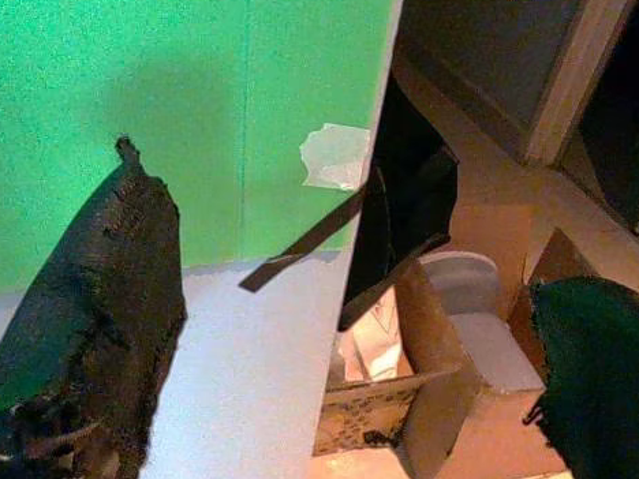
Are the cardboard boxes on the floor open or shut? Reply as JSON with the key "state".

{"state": "open"}

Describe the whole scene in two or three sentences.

A green and white surface fills the left side of the view, with a torn pale patch near its edge and a dark strap-like piece lying over that edge. To the right and below, cardboard boxes with pale items inside sit on the floor near a door frame. Two dark, cloth-like gripper fingers reach in from the left and right sides.

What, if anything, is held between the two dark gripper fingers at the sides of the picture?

Nothing that can be seen

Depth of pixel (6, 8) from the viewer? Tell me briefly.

234 mm from the camera.

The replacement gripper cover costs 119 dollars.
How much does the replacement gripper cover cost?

119 dollars

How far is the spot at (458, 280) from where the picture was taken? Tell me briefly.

I'd say 896 mm.

